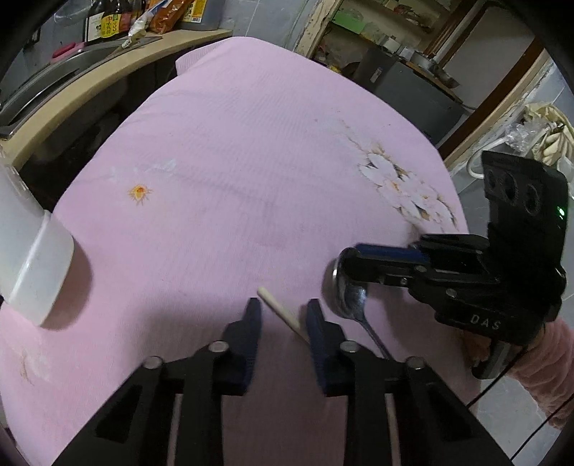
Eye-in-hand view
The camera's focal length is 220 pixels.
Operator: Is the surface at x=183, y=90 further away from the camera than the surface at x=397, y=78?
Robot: No.
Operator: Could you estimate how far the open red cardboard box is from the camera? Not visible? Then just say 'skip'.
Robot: skip
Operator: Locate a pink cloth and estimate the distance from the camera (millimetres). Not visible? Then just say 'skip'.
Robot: x=233, y=161, 162 mm
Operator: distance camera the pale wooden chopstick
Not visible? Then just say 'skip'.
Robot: Around 124 mm.
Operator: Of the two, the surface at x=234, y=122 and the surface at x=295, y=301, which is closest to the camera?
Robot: The closer one is the surface at x=295, y=301.
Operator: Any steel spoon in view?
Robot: Yes.
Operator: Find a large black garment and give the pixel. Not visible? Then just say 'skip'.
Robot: skip
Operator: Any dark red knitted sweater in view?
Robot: No.
